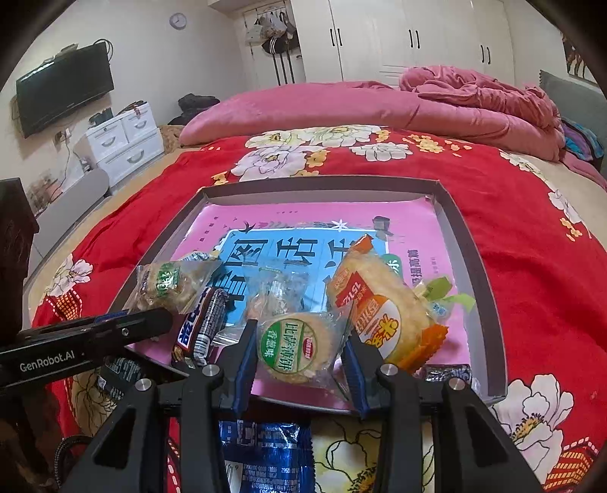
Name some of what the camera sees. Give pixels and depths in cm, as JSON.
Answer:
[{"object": "round green-label cracker pack", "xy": [300, 346], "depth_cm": 9.7}, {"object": "orange rice cracker pack", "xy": [382, 306], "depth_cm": 11.0}, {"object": "dark chocolate bar", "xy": [203, 322], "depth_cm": 15.0}]

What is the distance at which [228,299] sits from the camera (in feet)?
0.570

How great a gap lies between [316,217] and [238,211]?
0.331ft

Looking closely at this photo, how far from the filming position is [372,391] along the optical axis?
68 mm

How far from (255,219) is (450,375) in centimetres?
24.0

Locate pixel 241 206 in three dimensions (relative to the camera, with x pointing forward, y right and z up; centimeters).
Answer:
(28.3, -7.5, 7.5)

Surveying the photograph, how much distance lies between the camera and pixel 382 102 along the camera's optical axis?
47.0cm

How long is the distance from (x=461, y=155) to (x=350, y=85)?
58.1cm

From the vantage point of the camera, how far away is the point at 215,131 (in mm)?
610

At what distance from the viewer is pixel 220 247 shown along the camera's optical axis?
236 millimetres

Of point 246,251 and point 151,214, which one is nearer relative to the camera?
point 246,251

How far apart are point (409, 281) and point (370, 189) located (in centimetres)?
12.4

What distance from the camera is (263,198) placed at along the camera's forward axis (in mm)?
278

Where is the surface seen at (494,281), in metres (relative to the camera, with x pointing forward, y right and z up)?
(0.147, 0.163, -0.013)

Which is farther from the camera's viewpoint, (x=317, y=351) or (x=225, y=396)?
(x=317, y=351)

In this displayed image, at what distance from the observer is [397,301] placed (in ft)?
0.353

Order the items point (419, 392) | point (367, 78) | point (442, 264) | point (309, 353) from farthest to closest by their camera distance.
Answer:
point (367, 78) → point (442, 264) → point (309, 353) → point (419, 392)

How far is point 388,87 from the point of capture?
0.672m
